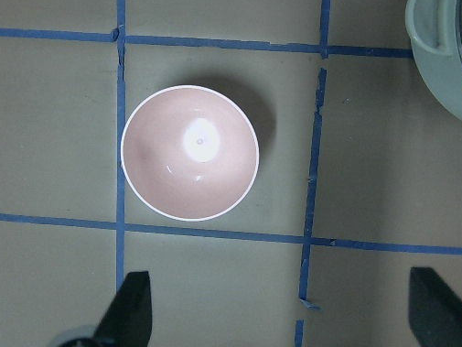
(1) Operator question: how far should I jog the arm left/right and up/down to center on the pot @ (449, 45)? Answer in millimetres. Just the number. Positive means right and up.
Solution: [163, 105]
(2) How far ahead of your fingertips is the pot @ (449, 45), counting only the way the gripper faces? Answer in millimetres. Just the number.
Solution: 219
